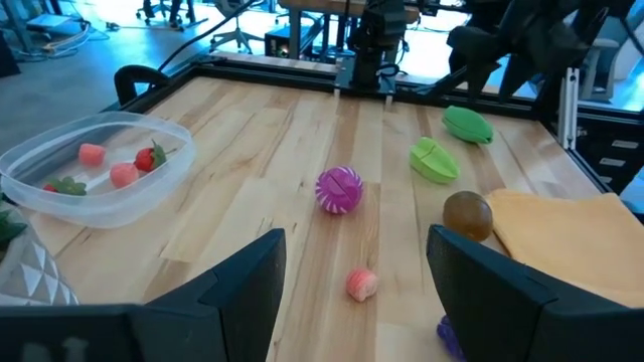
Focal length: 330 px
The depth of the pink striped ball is 36.5 centimetres.
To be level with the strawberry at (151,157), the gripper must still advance 28.6 centimetres.
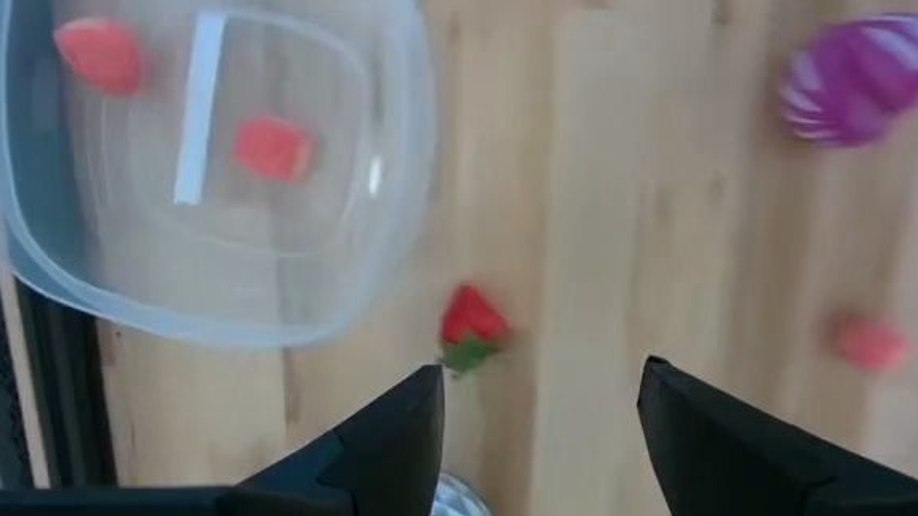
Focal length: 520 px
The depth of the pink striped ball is 19.3 centimetres.
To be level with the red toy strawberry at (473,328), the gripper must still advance 12.0 centimetres.
